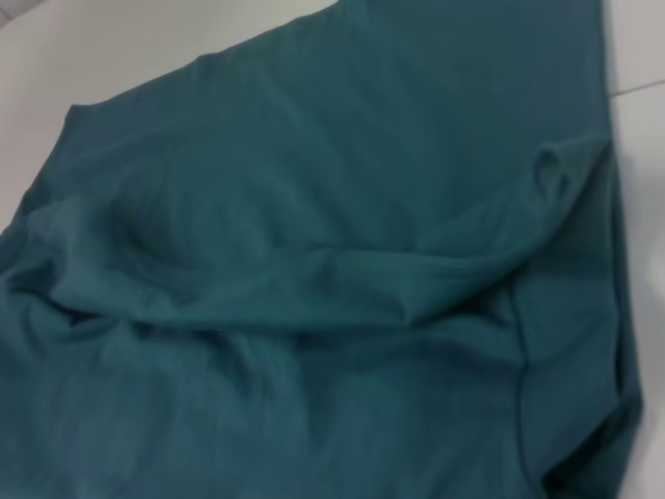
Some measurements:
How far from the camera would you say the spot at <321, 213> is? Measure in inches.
15.5
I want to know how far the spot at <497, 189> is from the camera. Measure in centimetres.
33.4
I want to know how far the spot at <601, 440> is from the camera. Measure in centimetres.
24.0
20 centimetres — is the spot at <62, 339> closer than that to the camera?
No
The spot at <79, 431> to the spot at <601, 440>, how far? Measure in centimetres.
29.7
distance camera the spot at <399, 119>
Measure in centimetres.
41.3
